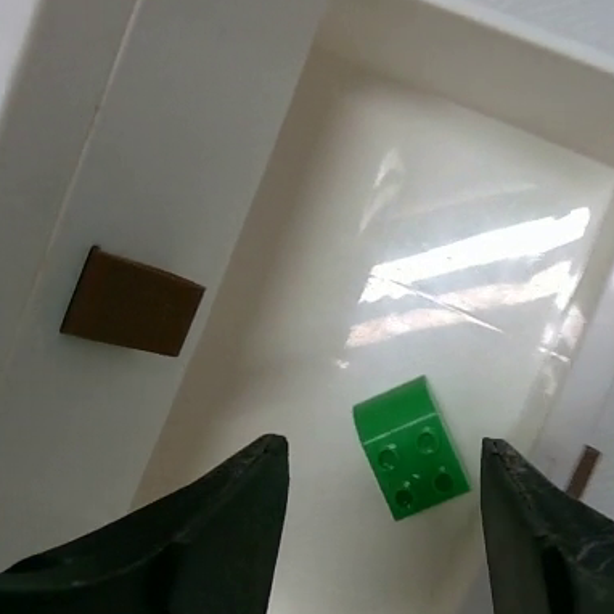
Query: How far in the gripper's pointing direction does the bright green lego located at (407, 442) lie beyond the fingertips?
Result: 0.052m.
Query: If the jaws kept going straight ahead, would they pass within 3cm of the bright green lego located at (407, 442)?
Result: No.
